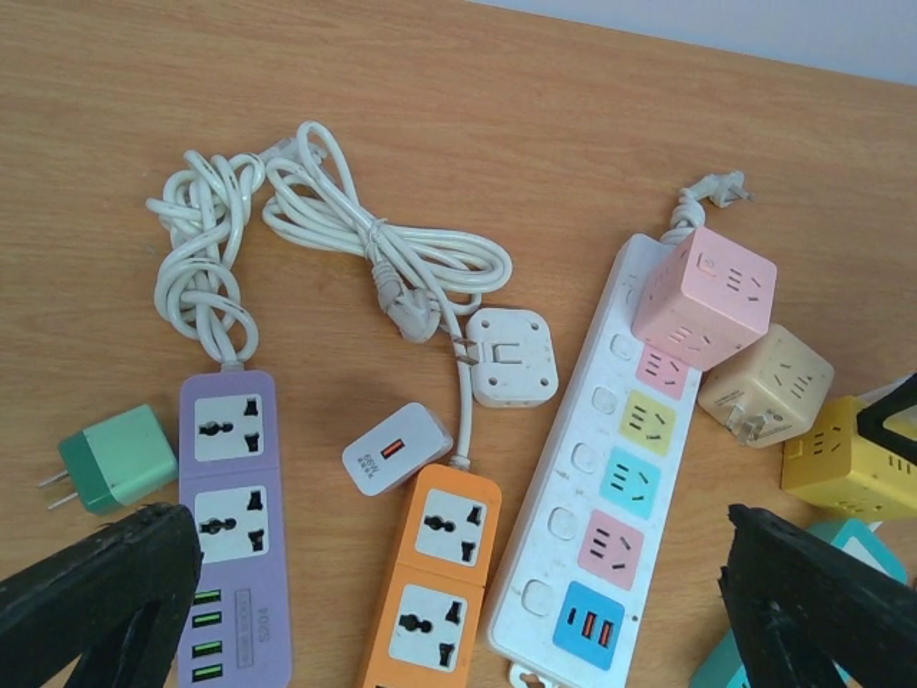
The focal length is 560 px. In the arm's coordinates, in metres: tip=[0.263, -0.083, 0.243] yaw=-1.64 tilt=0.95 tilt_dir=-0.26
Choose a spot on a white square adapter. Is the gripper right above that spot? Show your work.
White square adapter: pixel (411, 437)
Spot straight below the gripper: (346, 595)
Error right in the picture ≈ 0.021 m
Error up in the picture ≈ 0.072 m
Picture right, in the arm's axes = (cos(yaw), sin(yaw)) = (cos(-1.64), sin(-1.64)) = (-0.069, -0.998)
Picture up, in the arm's axes = (-sin(yaw), cos(yaw)) = (0.998, -0.069)
Move = error right · picture right + error up · picture up = 0.021 · (-0.069, -0.998) + 0.072 · (0.998, -0.069) = (0.070, -0.026) m
Goal = tip + move = (0.263, -0.083) + (0.070, -0.026) = (0.333, -0.109) m
Distance to move = √(0.070² + (-0.026)²) = 0.075 m
Lined up (within 0.02 m)? 0.075 ≥ 0.02, so no
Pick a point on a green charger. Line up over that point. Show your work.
Green charger: pixel (119, 459)
Spot straight below the gripper: (346, 595)
Error right in the picture ≈ -0.120 m
Error up in the picture ≈ 0.058 m
Picture right, in the arm's axes = (cos(yaw), sin(yaw)) = (cos(-1.64), sin(-1.64)) = (-0.069, -0.998)
Picture up, in the arm's axes = (-sin(yaw), cos(yaw)) = (0.998, -0.069)
Move = error right · picture right + error up · picture up = -0.120 · (-0.069, -0.998) + 0.058 · (0.998, -0.069) = (0.066, 0.116) m
Goal = tip + move = (0.263, -0.083) + (0.066, 0.116) = (0.329, 0.033) m
Distance to move = √(0.066² + 0.116²) = 0.133 m
Lined up before moving (within 0.02 m)? 0.133 ≥ 0.02, so no
